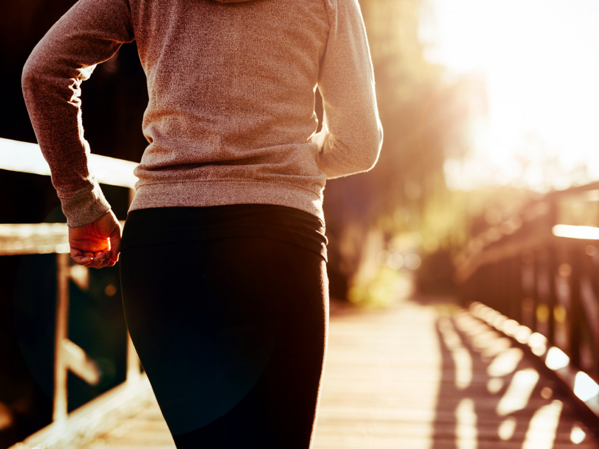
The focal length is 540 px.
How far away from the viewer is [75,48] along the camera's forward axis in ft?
2.77

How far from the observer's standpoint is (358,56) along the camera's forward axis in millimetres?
932

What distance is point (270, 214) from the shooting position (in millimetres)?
803

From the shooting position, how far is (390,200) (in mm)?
8897

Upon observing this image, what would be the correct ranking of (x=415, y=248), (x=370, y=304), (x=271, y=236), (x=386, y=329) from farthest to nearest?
(x=415, y=248), (x=370, y=304), (x=386, y=329), (x=271, y=236)

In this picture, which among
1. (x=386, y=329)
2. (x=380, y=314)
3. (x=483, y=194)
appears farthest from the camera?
(x=483, y=194)

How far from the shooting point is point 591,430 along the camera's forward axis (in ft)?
8.17

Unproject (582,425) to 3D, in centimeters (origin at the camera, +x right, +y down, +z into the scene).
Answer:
(135, 96, 258)

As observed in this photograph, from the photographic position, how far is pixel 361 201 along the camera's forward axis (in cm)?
896

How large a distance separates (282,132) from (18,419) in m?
2.64

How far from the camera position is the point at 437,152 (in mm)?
8471

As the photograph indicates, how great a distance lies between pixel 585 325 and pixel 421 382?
1128 millimetres

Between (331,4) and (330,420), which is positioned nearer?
(331,4)

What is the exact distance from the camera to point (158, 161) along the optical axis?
820mm

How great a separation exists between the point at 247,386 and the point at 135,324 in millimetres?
193

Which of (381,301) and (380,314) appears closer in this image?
(380,314)

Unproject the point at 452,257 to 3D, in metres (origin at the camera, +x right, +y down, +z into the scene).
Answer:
(5.03, 1.08, 17.75)

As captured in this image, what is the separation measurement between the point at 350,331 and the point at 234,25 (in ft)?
16.3

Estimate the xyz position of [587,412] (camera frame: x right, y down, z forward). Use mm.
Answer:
(1391, 909, 2612)

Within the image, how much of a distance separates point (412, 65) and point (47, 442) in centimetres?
733

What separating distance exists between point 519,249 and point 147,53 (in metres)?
4.62

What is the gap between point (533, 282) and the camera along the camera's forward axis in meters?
4.57

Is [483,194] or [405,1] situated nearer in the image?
[405,1]
